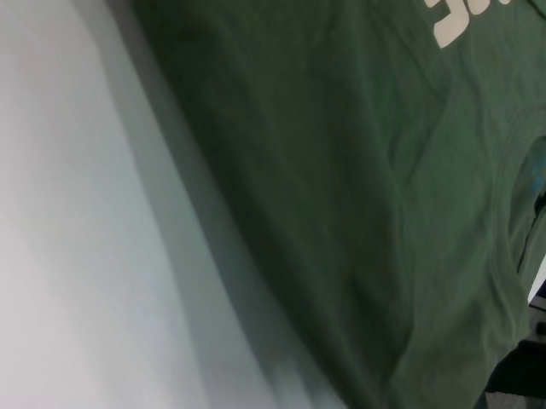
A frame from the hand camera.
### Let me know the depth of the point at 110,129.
Approximately 14.9 centimetres.

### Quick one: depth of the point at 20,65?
Approximately 13.2 centimetres.

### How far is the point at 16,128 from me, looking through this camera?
Approximately 13.1 centimetres.

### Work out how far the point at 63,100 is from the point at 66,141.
Approximately 1.1 centimetres.

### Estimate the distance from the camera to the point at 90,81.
Approximately 14.5 centimetres.

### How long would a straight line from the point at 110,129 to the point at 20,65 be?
Approximately 2.7 centimetres.

